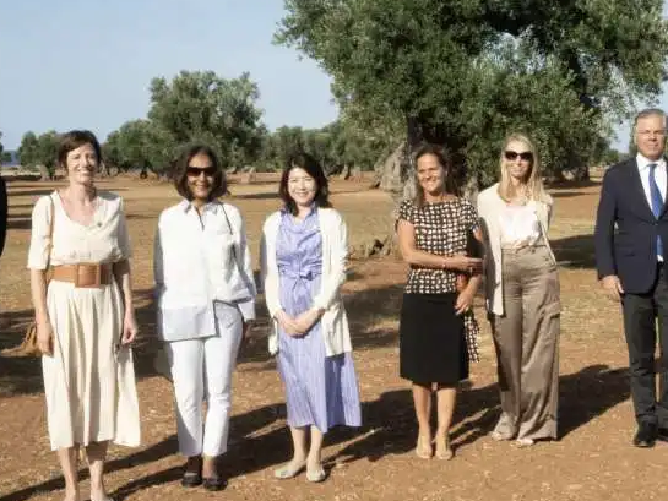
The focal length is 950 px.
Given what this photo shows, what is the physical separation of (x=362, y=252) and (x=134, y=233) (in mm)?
9166

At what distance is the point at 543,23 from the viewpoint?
618 inches

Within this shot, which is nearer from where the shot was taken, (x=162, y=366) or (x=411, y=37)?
(x=162, y=366)

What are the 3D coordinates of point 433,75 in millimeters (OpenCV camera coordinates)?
(1502, -2657, 14546)

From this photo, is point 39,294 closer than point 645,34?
Yes

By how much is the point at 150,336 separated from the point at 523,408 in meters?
5.75

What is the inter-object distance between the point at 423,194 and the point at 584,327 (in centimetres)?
592

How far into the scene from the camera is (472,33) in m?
15.1

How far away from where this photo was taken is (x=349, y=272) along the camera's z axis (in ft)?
56.6

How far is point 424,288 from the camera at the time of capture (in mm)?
5923

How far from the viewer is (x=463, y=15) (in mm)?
14934

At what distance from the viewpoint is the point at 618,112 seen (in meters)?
16.2

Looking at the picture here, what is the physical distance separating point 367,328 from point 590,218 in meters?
19.9

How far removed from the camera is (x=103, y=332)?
194 inches

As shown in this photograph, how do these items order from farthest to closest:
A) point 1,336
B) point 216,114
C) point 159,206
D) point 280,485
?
point 216,114
point 159,206
point 1,336
point 280,485

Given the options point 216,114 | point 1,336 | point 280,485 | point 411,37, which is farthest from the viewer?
point 216,114

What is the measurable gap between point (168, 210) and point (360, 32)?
10.1m

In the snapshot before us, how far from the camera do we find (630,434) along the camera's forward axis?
660cm

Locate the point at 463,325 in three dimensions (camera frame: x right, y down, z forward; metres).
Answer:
(0.81, 0.47, 6.00)

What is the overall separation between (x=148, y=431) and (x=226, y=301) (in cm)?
206

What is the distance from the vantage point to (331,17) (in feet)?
53.2

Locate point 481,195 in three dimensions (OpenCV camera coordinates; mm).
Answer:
(966, -362, 6309)

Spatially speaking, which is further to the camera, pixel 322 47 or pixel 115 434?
pixel 322 47
